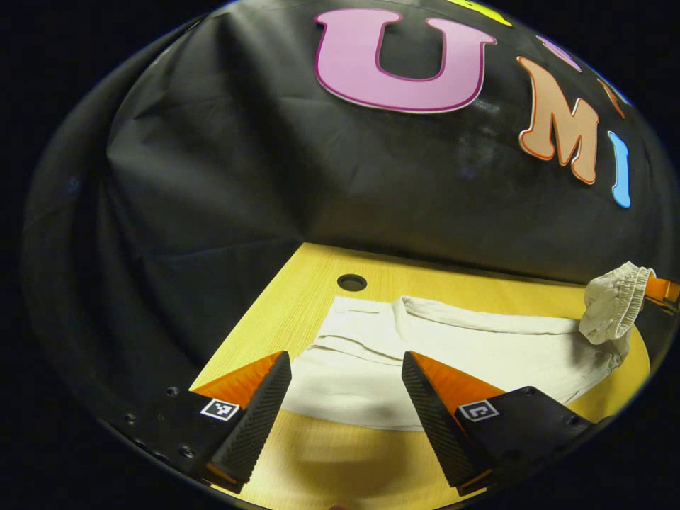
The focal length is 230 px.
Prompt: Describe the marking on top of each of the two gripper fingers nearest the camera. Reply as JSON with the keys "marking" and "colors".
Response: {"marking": "square fiducial tag", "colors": ["black", "white"]}

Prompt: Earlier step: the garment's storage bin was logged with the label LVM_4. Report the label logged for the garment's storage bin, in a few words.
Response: LVM_4

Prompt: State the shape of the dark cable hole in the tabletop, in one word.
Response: round

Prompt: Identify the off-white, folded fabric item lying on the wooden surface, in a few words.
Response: a piece of clothing

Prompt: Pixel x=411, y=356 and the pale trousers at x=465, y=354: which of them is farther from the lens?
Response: The pale trousers at x=465, y=354

